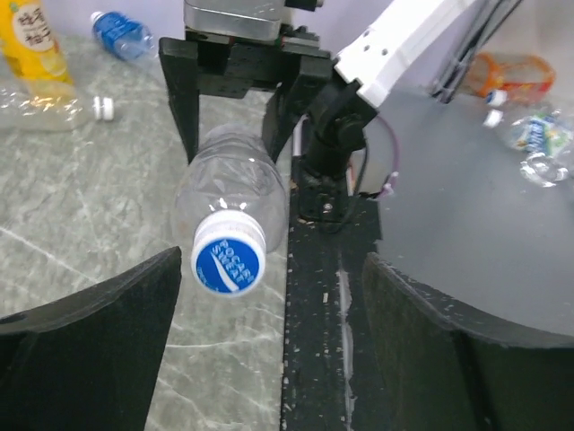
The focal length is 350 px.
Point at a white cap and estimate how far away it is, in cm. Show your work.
Pixel: (230, 249)
Edges: (225, 296), (231, 210)
Span in the image = √((231 - 225)² + (296 - 210)²) = 86 px
True span ≈ 3.5 cm
Distance from the camera = focal length · true span / span in the image = 350 · 3.5 / 86 = 14.2 cm
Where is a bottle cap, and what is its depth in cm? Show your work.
Pixel: (104, 111)
Edges: (104, 97), (104, 120)
Span in the image = 120 - 97 = 23 px
True span ≈ 3.2 cm
Distance from the camera = focal length · true span / span in the image = 350 · 3.2 / 23 = 48.7 cm
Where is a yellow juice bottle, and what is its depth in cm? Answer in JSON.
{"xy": [29, 44], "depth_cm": 42.8}
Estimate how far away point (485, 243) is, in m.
0.491
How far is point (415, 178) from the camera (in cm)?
54.7
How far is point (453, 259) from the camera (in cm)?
46.4
